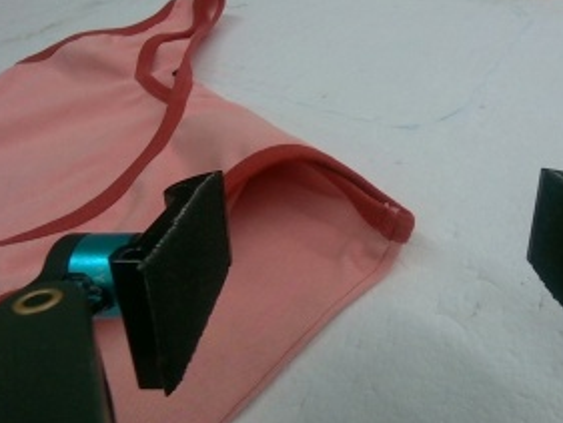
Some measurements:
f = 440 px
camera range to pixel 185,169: 7.9 in
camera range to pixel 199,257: 3.4 in
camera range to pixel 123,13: 17.3 in
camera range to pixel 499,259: 5.7 in
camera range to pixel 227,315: 6.0 in
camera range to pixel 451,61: 9.9 in
